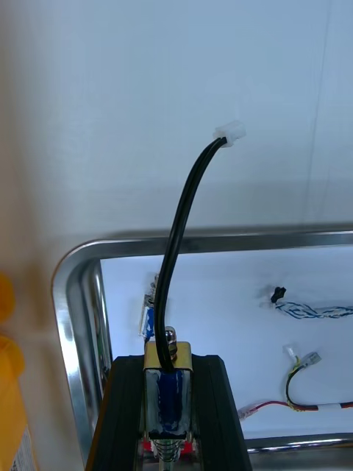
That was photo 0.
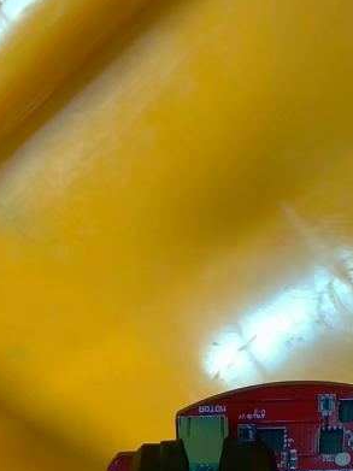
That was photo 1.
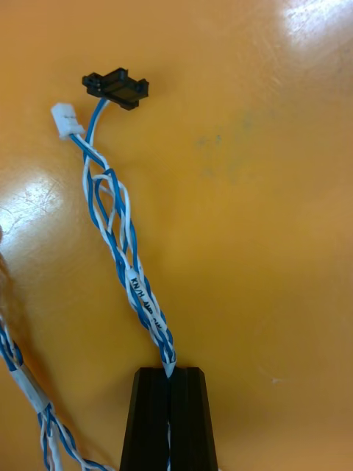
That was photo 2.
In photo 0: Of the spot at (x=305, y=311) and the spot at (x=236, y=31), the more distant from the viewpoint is the spot at (x=305, y=311).
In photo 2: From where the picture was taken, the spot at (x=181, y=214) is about 8.5 centimeters away.
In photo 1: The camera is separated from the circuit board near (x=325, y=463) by 11.6 centimeters.
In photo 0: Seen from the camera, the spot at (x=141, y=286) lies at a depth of 22.5 centimeters.
